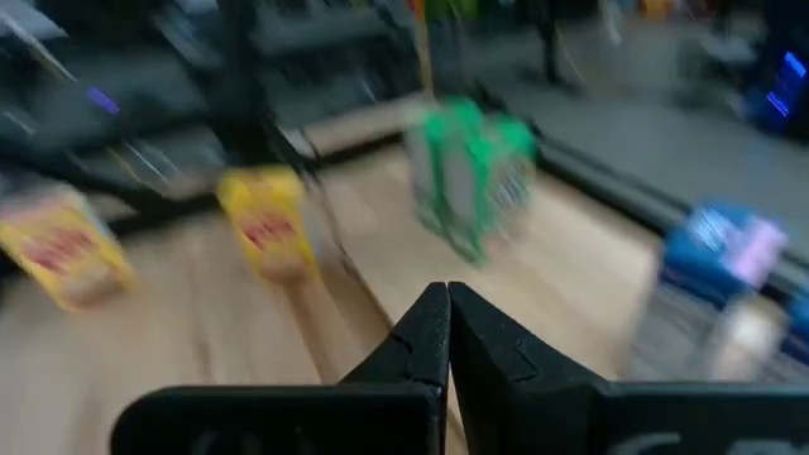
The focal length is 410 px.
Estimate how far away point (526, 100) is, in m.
3.396
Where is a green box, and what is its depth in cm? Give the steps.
Location: (487, 159)
Edges: (487, 121), (487, 236)
Span in the image = 236 - 121 = 115 px
Physical span: about 10.6 cm
Depth = focal length * physical span / span in the image = 410 * 10.6 / 115 = 37.8 cm
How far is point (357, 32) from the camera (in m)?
1.011
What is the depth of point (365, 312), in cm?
44.1
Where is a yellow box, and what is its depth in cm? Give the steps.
Location: (259, 194)
Edges: (235, 228), (308, 217)
Span in the image = sqrt((308 - 235)^2 + (228 - 217)^2) = 74 px
Physical span: about 7.9 cm
Depth = focal length * physical span / span in the image = 410 * 7.9 / 74 = 43.8 cm
